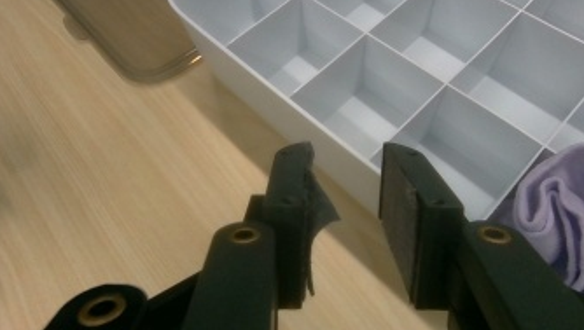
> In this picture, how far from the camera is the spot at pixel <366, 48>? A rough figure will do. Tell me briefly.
Depth: 25 centimetres.
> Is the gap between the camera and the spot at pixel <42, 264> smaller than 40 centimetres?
yes
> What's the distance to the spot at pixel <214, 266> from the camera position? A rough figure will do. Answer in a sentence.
I'd say 6 centimetres.
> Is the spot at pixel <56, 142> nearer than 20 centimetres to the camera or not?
no
